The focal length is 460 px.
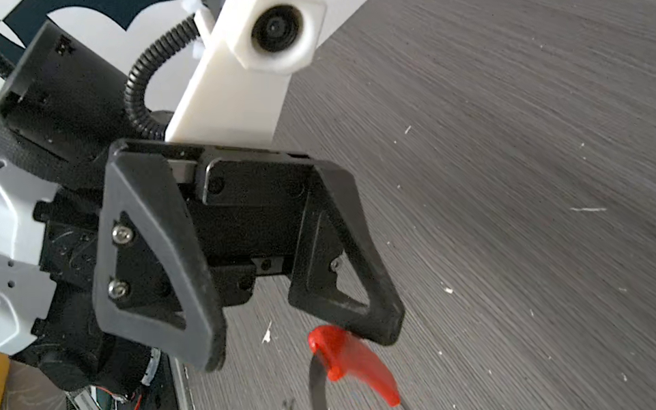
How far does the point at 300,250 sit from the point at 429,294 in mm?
198

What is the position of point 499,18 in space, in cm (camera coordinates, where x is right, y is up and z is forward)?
(18.5, 19.3, 51.3)

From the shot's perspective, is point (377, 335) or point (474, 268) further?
point (474, 268)

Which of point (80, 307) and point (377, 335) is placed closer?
point (377, 335)

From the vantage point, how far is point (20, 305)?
0.366m

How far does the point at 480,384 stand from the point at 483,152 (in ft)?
0.626

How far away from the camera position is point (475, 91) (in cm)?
47.7

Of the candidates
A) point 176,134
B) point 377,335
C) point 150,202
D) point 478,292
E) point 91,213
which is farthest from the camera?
point 478,292

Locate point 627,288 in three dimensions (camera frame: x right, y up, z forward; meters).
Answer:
(0.195, -0.050, 0.328)

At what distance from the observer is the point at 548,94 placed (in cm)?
43.3

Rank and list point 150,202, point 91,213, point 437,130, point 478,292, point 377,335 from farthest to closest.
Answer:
point 437,130 > point 478,292 > point 91,213 > point 377,335 > point 150,202

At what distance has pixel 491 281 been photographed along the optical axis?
14.67 inches

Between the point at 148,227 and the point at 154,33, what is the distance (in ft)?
1.840

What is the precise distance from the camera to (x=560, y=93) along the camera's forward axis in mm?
427

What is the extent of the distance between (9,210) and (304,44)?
0.694 feet

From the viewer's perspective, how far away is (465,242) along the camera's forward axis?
0.400 meters

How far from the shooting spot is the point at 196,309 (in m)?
0.132

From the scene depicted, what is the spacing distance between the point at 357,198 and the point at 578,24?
375 mm

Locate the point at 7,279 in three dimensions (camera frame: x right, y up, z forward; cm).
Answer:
(-26.7, -5.7, 36.1)

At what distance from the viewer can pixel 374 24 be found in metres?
0.625

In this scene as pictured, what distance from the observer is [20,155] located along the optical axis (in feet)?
0.762

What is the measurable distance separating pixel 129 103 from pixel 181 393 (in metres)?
0.340

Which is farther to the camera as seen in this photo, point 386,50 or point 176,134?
point 386,50
